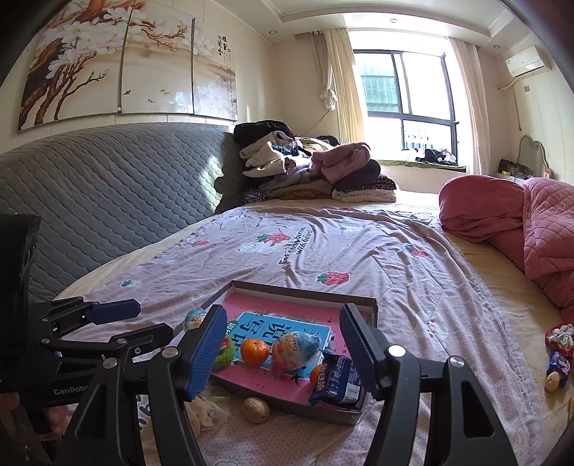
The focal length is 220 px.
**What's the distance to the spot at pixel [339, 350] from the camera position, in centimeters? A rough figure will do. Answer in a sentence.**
Measured from the camera, the spot at pixel [339, 350] is 29 centimeters away.

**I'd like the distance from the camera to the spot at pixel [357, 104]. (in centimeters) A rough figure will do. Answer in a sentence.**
The z-distance from the camera to the spot at pixel [357, 104] is 205 centimeters.

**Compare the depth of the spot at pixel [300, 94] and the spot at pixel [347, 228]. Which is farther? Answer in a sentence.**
Measured from the camera, the farther of the spot at pixel [300, 94] and the spot at pixel [347, 228] is the spot at pixel [300, 94].

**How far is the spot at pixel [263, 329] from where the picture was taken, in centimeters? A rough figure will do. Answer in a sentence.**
The spot at pixel [263, 329] lies at roughly 35 centimeters from the camera.

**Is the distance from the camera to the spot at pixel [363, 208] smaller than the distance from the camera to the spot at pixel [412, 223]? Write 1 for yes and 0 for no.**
0

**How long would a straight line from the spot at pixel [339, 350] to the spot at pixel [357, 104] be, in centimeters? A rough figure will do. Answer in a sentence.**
From the spot at pixel [339, 350] to the spot at pixel [357, 104] it is 266 centimeters.

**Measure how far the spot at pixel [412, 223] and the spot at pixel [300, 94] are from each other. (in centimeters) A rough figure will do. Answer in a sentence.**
The distance of the spot at pixel [412, 223] from the spot at pixel [300, 94] is about 253 centimeters.

